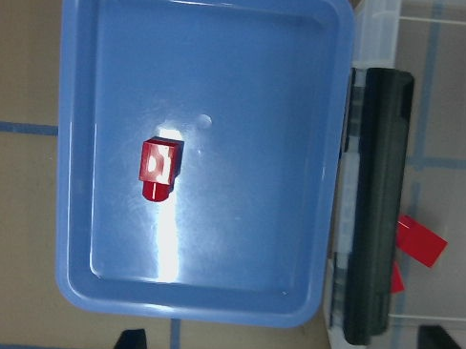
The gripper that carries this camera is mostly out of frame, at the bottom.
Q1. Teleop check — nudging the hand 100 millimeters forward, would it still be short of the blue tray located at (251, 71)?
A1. Yes.

